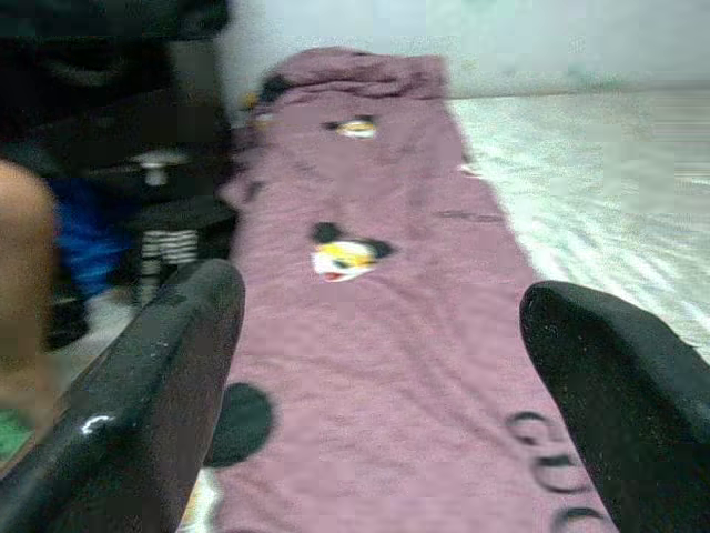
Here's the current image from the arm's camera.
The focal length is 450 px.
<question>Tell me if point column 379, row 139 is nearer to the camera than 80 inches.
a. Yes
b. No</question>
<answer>a</answer>
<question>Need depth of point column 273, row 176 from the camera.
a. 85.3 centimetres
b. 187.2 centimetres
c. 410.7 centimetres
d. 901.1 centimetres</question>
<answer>a</answer>
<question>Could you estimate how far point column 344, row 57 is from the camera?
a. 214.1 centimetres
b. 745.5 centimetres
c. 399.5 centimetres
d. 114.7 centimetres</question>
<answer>d</answer>
